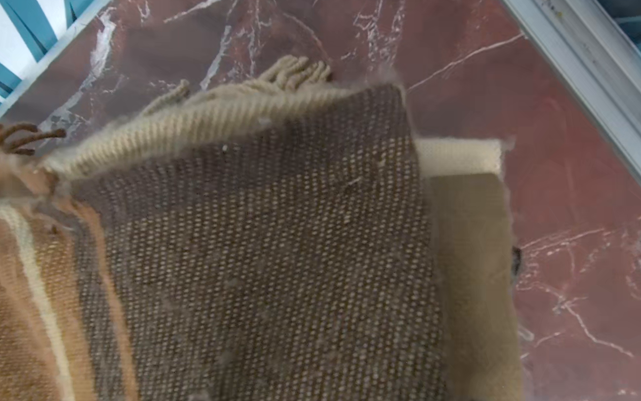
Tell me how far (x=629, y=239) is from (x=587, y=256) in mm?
17

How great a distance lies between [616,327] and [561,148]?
0.254 feet

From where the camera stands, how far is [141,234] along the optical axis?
11.0 cm

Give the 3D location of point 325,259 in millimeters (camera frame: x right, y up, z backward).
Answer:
(2, -17, -98)

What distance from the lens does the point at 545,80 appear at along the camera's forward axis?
0.15 meters

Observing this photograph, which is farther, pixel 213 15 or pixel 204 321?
pixel 213 15

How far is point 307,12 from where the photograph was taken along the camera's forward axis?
19.0cm

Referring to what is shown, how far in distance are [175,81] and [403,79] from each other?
136 mm

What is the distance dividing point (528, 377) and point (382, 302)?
0.348ft

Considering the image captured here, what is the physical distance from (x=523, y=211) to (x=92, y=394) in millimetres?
187

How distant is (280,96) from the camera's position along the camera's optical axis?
4.20 inches

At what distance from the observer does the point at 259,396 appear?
0.10 m

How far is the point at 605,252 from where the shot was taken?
0.14 m

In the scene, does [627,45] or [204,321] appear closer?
[204,321]

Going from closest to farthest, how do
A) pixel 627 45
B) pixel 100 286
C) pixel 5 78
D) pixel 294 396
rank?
pixel 294 396
pixel 100 286
pixel 627 45
pixel 5 78

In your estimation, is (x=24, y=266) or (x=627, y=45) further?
(x=627, y=45)

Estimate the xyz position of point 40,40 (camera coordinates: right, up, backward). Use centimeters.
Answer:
(-20.2, 10.6, -26.1)

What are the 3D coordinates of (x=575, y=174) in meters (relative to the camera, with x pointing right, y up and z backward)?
(0.116, 0.011, -0.146)

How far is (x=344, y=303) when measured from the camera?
3.72 inches

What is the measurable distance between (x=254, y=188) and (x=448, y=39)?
126mm

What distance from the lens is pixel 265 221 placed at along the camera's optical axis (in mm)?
102

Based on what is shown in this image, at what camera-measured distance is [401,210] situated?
9.7 cm

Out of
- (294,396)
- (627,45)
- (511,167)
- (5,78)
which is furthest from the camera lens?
(5,78)
